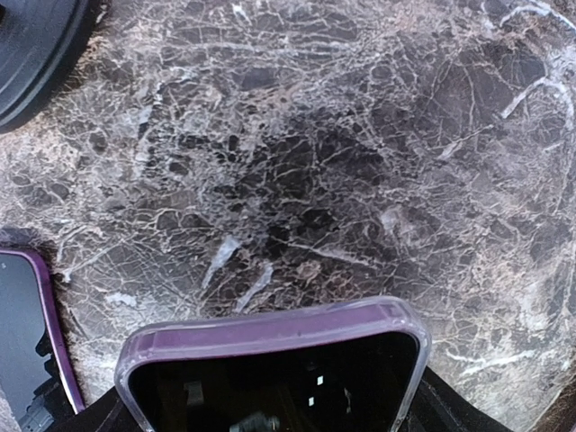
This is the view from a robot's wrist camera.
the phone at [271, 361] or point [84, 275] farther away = point [84, 275]
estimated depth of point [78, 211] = 0.114m
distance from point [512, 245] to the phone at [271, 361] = 0.115m
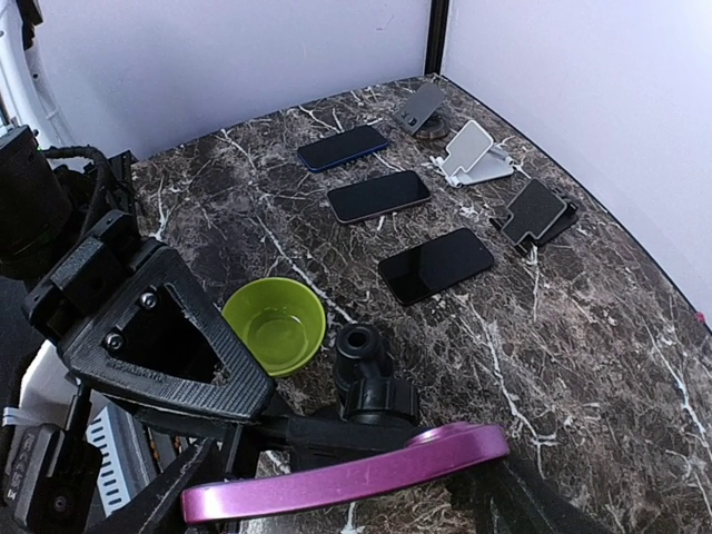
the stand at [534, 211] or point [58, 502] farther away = the stand at [534, 211]
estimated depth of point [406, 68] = 0.832m
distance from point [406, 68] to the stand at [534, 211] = 0.550m
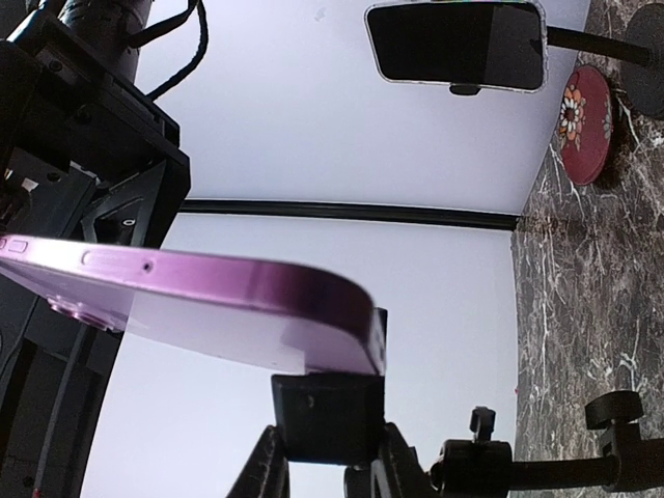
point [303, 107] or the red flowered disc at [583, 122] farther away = point [303, 107]
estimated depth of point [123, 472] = 0.636m
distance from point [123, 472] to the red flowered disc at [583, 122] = 1.104m
